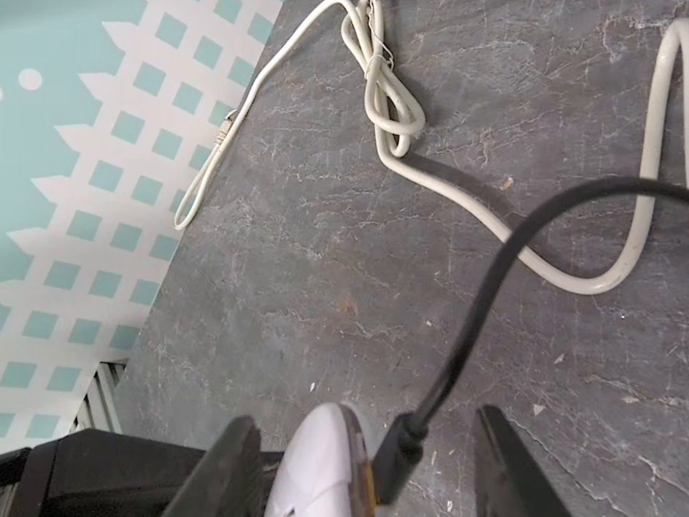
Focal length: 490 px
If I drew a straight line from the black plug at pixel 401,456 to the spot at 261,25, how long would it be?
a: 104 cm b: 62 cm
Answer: b: 62 cm
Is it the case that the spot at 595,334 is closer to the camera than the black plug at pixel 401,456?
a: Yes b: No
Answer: b: No
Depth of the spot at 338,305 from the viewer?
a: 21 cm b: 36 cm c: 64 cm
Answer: b: 36 cm
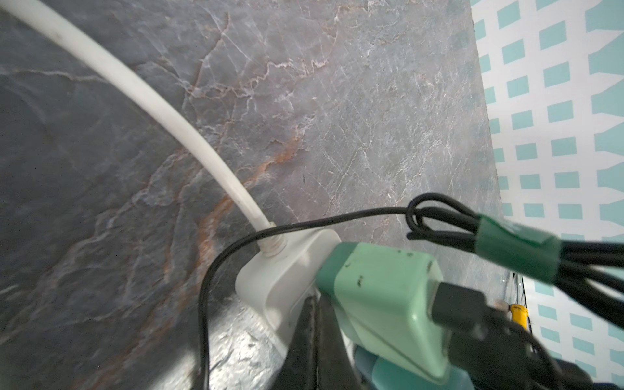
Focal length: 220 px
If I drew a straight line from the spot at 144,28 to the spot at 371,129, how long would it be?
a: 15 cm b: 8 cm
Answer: a: 15 cm
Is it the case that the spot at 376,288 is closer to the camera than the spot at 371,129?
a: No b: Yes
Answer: b: Yes
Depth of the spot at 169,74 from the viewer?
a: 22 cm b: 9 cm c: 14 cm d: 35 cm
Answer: b: 9 cm
